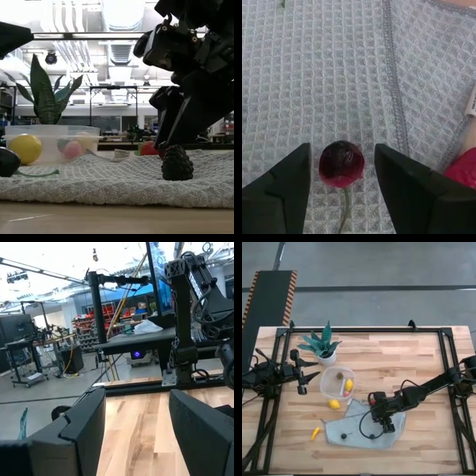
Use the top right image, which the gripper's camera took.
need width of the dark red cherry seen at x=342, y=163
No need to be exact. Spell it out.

twenty-two millimetres

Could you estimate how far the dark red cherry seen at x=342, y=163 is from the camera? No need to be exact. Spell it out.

one hundred one millimetres

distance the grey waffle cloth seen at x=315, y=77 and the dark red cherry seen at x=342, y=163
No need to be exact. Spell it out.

sixty-four millimetres

